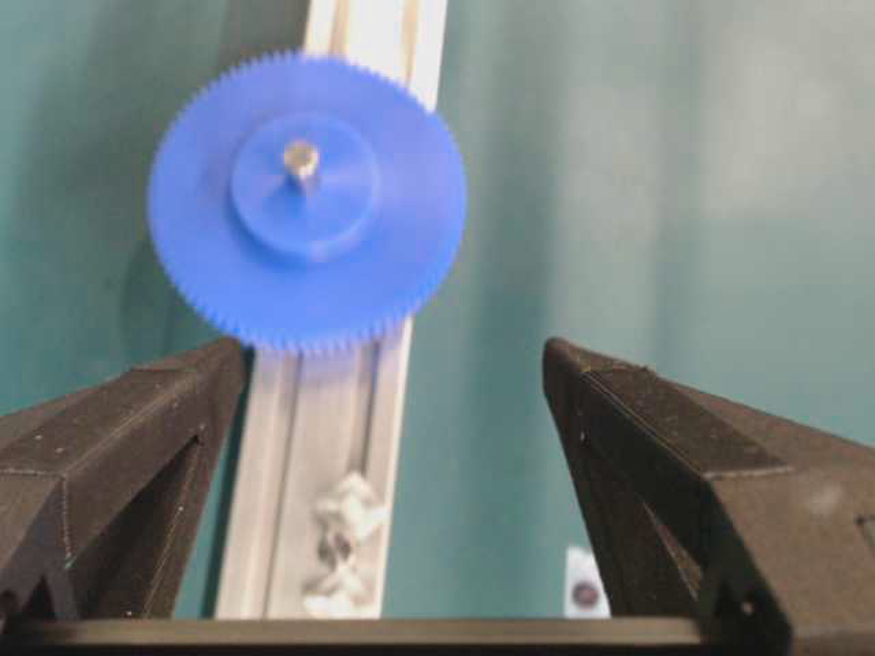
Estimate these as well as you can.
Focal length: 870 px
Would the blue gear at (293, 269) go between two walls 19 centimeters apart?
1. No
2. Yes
2
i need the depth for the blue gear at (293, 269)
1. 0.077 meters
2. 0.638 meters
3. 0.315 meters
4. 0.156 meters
3
